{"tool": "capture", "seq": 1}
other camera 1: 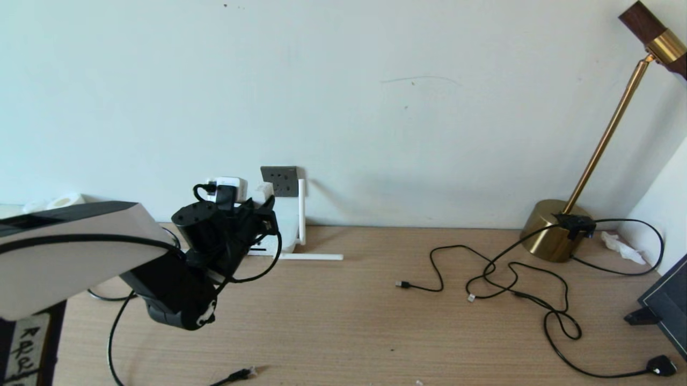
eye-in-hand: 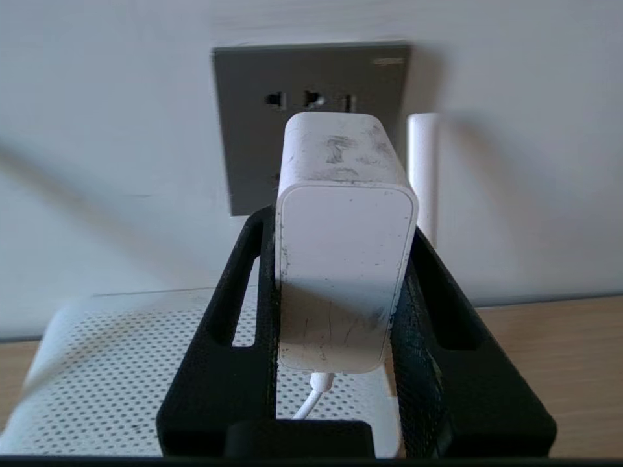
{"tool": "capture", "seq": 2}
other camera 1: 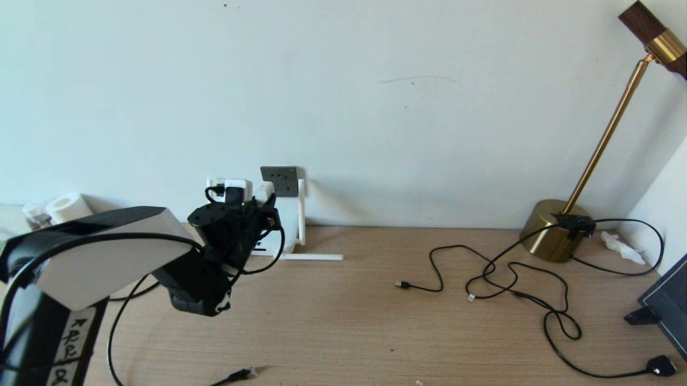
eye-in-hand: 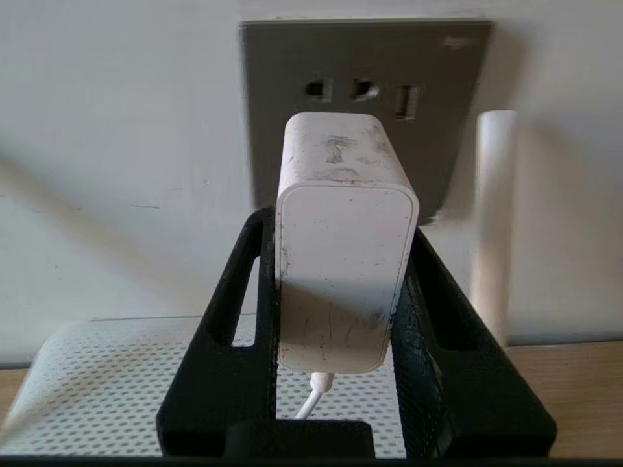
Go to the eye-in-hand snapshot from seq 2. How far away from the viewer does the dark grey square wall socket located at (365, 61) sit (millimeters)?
Around 156 mm.

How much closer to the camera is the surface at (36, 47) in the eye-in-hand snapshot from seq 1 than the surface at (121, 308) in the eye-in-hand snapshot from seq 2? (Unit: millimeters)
59 mm.

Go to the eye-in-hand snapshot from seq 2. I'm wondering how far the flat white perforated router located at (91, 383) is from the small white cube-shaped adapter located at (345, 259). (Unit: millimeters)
Around 193 mm.

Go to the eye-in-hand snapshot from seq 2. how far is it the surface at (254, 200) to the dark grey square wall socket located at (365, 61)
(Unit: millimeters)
Around 75 mm.

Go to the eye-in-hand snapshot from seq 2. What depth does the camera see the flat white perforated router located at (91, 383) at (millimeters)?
Around 221 mm.

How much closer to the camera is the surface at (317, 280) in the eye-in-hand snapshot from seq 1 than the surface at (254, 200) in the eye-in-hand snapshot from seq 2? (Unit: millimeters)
91 mm.

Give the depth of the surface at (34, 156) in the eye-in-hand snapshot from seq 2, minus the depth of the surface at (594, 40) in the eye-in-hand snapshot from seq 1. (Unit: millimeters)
-35 mm.

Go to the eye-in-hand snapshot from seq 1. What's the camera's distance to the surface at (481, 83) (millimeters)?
Around 218 mm.

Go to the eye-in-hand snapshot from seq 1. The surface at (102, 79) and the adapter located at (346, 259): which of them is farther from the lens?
The surface at (102, 79).

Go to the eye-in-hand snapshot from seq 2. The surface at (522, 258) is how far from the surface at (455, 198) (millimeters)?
Around 66 mm.

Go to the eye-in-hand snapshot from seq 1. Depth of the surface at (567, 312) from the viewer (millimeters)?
Around 335 mm.

